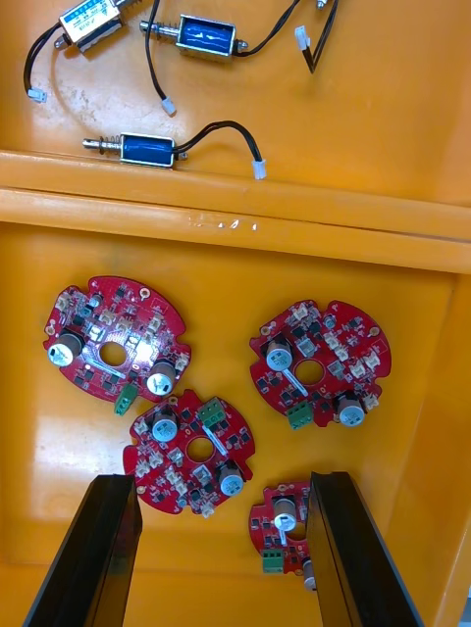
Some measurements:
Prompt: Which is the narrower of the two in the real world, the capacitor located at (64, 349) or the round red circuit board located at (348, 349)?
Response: The capacitor.

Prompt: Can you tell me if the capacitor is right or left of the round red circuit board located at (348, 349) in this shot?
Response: Left.

